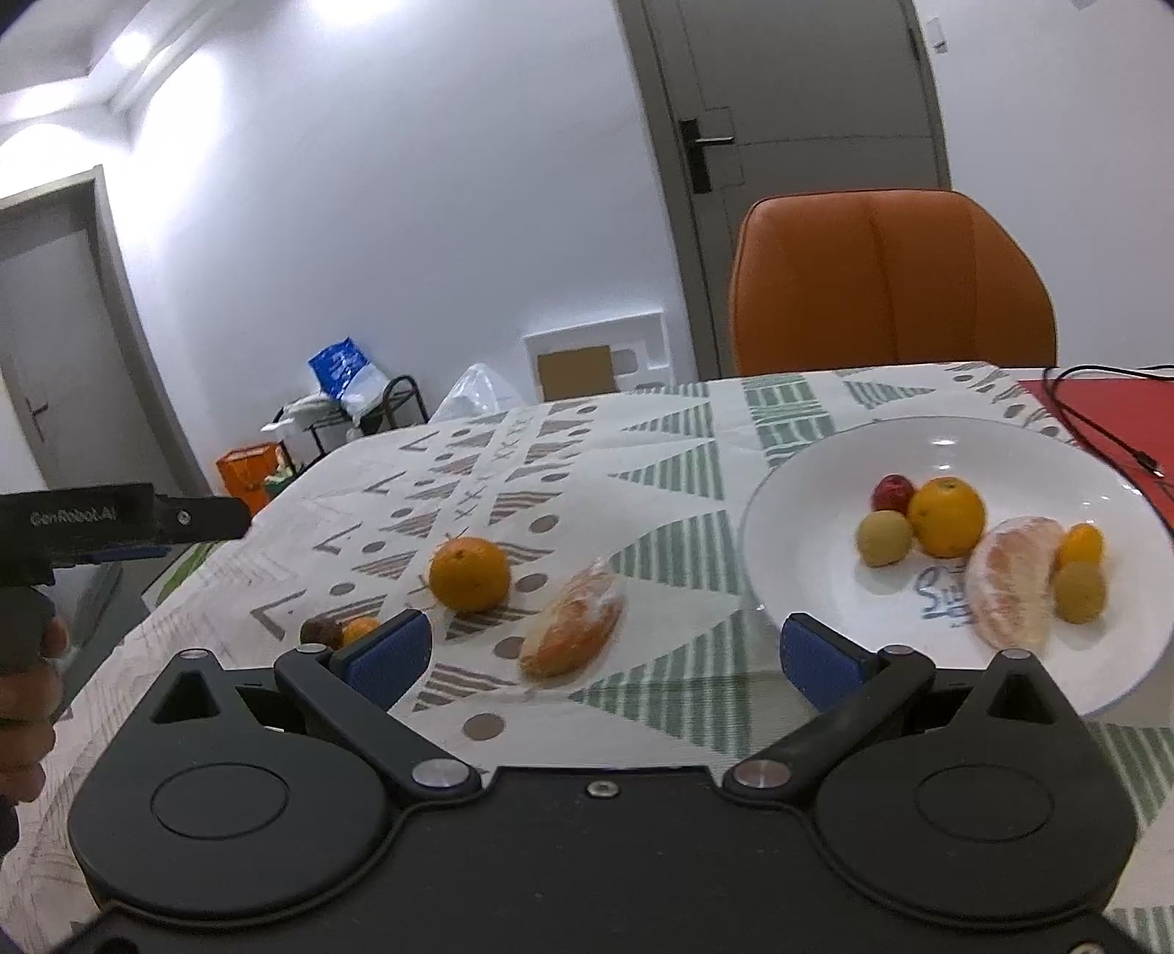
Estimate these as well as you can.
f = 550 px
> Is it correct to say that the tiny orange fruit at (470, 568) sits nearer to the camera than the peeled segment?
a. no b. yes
a.
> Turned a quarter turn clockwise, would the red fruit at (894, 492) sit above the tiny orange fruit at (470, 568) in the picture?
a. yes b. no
b.
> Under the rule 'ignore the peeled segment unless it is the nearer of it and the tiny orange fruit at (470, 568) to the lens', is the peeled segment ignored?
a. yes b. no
b.
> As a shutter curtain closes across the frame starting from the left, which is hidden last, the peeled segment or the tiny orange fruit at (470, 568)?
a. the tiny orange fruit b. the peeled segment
b.
